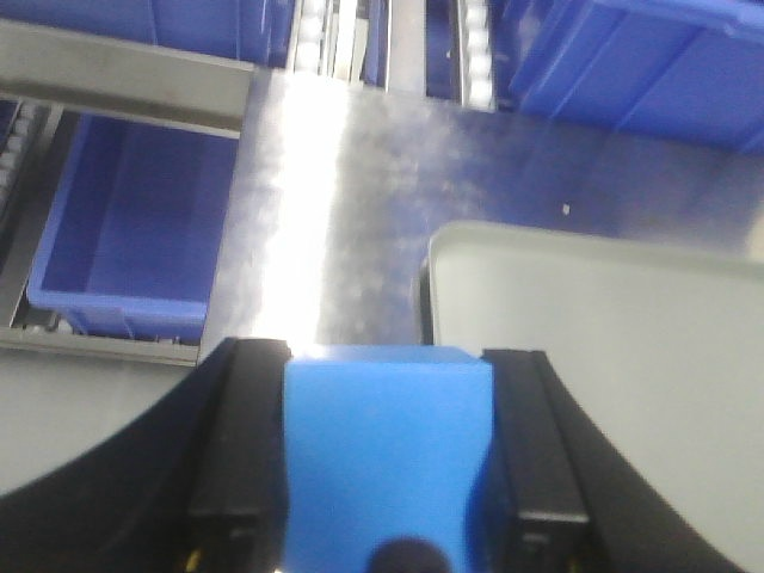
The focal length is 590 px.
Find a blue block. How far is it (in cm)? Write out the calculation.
Position in the image: (388, 466)
Endpoints: (387, 541), (389, 346)
Span in the image = √((389 − 387)² + (541 − 346)²) = 195 px
Actual span ≈ 3.2 cm
Distance = focal length × actual span ÷ span in the image = 590 × 3.2 ÷ 195 = 9.7 cm
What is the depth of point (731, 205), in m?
0.520
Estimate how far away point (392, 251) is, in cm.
40.1
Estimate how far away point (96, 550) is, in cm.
5.9
